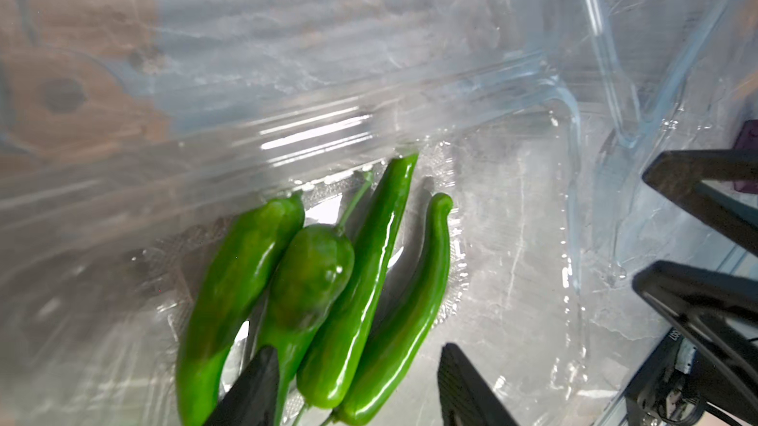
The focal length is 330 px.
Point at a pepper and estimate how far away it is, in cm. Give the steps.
Position in the image: (260, 236)
Edge pixels: (199, 293), (248, 316)
Apparent span = √((248 − 199)² + (316 − 293)²) = 54 px
True span ≈ 1.8 cm
Distance from the camera = focal length × true span ÷ apparent span = 330 × 1.8 ÷ 54 = 11.0 cm
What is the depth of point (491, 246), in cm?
19.2
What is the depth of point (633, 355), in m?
0.303
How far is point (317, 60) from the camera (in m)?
0.130
